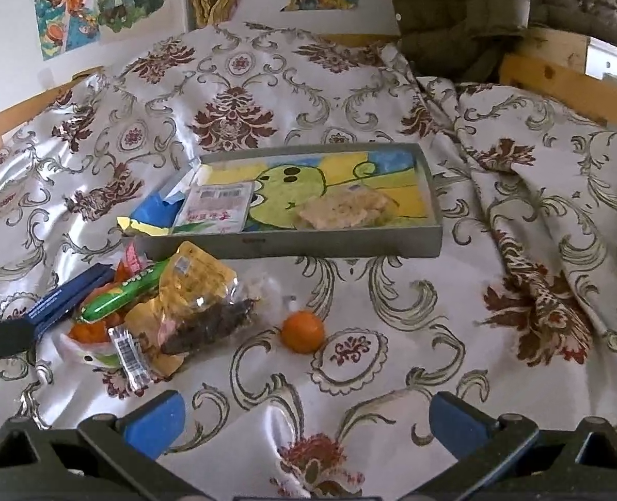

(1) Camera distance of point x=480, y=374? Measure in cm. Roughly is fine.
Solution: 24 centimetres
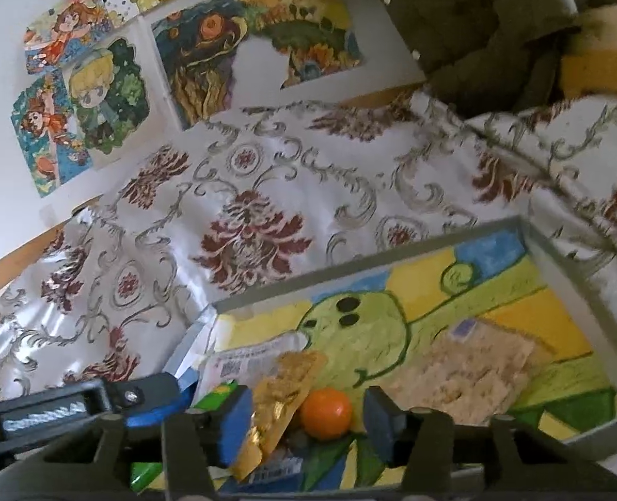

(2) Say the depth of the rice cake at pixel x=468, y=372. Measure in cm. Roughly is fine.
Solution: 21 centimetres
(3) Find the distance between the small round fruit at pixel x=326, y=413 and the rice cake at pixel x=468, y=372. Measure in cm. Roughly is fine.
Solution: 9 centimetres
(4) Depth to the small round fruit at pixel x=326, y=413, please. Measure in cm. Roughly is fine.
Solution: 22 centimetres
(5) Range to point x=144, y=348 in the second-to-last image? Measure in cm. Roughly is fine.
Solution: 29 centimetres
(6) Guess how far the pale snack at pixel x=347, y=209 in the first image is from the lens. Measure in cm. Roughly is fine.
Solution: 42 centimetres
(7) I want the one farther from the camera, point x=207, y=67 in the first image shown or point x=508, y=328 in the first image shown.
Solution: point x=207, y=67 in the first image shown
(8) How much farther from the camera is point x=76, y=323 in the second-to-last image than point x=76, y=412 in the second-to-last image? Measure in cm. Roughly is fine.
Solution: 9 centimetres
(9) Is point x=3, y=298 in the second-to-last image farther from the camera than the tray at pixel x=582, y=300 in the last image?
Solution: yep
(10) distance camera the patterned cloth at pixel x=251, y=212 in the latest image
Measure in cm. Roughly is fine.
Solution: 55 centimetres
